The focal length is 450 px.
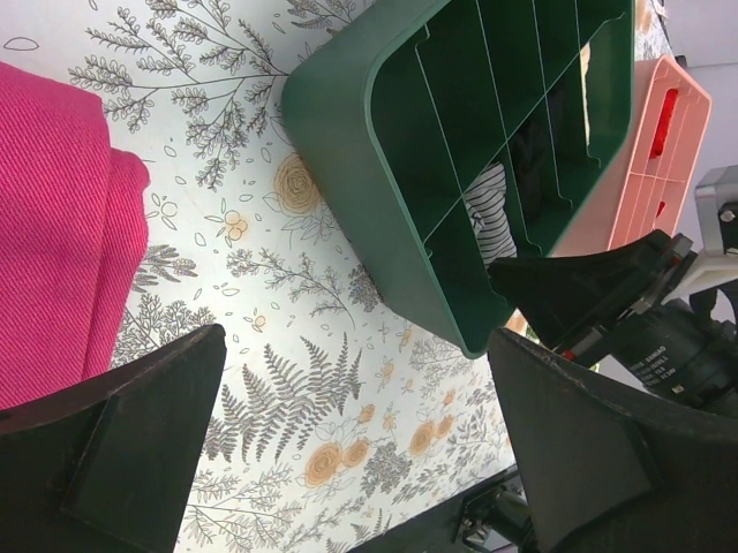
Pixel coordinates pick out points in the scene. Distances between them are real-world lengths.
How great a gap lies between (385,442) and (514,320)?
240 mm

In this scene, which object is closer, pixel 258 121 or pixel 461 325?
pixel 258 121

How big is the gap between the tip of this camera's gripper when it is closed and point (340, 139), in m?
0.119

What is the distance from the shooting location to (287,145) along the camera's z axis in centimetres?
27.4

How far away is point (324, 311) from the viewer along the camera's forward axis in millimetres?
334

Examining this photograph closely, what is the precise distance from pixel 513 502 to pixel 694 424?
684 mm

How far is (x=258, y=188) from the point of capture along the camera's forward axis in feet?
0.880

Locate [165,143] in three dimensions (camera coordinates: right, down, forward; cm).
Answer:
(-9.7, -6.9, 22.4)

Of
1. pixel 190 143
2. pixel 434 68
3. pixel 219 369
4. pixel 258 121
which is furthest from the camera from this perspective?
pixel 434 68

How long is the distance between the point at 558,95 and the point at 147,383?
1.267 ft

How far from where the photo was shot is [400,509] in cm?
50.2

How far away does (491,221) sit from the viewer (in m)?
0.341

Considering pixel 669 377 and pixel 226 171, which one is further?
pixel 669 377

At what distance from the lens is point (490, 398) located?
0.587m

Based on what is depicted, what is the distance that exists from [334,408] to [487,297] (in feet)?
0.505

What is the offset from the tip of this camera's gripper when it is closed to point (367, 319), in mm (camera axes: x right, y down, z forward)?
(7, 14, 221)

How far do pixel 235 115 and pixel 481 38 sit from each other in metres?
0.153

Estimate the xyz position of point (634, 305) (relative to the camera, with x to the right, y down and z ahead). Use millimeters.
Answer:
(164, 15, 268)

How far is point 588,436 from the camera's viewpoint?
0.085 m

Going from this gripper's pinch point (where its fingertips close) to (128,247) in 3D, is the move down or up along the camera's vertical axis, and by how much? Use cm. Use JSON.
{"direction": "up", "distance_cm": 3.2}

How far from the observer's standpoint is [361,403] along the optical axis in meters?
0.397

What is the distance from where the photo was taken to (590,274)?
29.4 centimetres

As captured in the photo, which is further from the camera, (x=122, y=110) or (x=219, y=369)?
(x=122, y=110)

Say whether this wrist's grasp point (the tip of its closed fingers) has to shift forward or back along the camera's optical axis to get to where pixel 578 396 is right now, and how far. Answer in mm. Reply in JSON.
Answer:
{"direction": "back", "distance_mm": 60}

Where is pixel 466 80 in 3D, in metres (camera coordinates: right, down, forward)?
(0.070, -0.131, 0.294)

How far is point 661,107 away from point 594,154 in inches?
7.99

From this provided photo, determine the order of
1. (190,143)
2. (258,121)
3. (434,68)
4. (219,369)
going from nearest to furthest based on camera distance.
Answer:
(219,369)
(190,143)
(258,121)
(434,68)
